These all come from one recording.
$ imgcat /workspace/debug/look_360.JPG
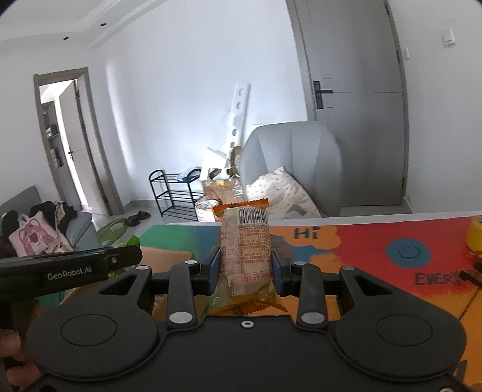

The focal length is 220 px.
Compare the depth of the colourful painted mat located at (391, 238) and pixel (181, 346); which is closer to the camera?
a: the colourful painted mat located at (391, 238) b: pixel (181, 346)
b: pixel (181, 346)

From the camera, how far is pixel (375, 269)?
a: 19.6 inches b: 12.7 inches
b: 12.7 inches

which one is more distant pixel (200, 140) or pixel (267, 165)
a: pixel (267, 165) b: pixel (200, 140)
b: pixel (200, 140)

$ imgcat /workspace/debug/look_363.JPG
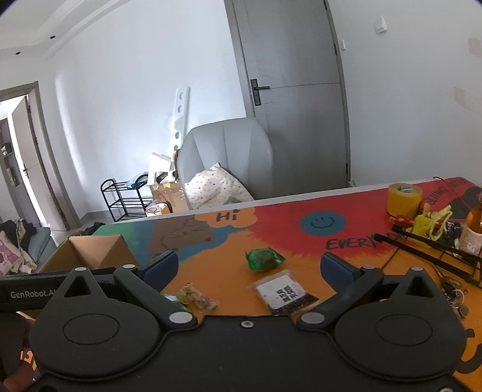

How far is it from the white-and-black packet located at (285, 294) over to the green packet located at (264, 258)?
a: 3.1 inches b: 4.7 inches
a: 3.1 inches

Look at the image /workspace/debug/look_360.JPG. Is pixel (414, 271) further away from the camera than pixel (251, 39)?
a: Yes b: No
b: No

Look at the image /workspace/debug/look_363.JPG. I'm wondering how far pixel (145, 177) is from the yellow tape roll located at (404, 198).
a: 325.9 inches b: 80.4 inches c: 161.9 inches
b: 80.4 inches

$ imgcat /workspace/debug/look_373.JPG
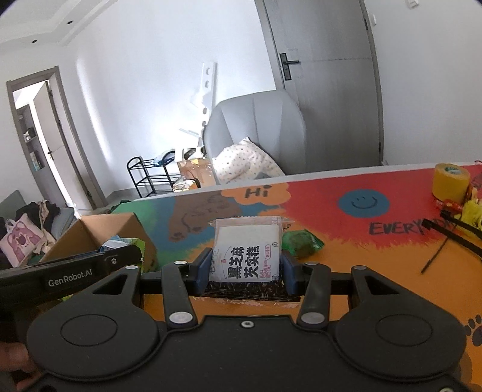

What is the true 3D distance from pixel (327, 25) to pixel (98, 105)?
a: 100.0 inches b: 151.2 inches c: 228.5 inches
a: 100.0 inches

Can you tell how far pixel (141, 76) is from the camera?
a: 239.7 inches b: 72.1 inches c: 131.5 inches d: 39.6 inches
b: 72.1 inches

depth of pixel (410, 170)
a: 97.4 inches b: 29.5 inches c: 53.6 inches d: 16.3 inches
d: 16.3 inches

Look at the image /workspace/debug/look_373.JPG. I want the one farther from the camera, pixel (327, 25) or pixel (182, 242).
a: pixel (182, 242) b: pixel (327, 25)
b: pixel (327, 25)

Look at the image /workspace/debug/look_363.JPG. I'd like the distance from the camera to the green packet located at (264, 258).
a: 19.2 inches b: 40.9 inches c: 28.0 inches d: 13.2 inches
d: 13.2 inches

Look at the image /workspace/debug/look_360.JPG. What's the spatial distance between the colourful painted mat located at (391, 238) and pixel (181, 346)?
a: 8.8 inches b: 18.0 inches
b: 18.0 inches

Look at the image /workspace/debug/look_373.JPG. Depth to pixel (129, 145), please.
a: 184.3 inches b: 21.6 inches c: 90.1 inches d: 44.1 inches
c: 90.1 inches

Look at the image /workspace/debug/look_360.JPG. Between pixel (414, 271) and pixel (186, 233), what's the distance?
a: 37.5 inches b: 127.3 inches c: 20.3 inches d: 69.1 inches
c: 20.3 inches

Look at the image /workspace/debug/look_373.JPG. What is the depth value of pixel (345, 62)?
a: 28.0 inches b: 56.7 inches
b: 56.7 inches

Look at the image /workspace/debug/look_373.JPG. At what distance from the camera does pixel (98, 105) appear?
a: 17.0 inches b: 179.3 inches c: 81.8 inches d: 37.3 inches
c: 81.8 inches

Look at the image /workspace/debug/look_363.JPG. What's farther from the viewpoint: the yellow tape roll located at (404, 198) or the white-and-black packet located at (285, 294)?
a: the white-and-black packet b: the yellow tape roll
b: the yellow tape roll

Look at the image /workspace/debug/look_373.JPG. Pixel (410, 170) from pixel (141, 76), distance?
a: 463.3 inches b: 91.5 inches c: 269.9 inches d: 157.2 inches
b: 91.5 inches

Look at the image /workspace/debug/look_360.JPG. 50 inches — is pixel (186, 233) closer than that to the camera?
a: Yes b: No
a: Yes

